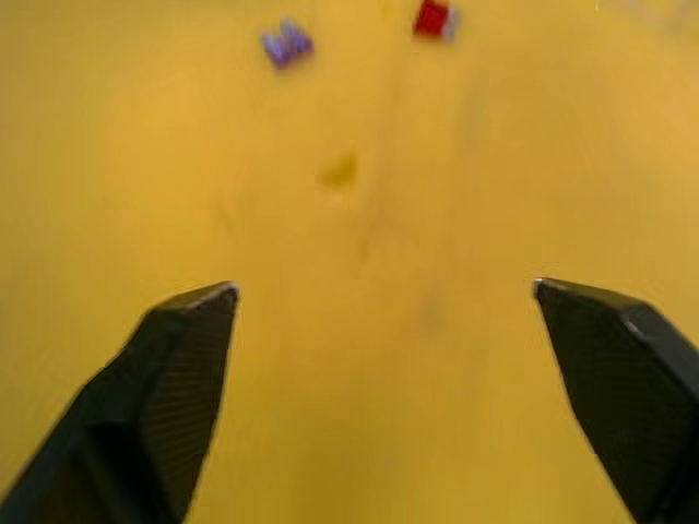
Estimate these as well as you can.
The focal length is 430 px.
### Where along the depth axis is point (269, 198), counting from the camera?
16.1 cm

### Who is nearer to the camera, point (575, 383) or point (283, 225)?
point (575, 383)

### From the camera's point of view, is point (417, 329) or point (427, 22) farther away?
point (427, 22)

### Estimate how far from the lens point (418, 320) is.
14.8 cm

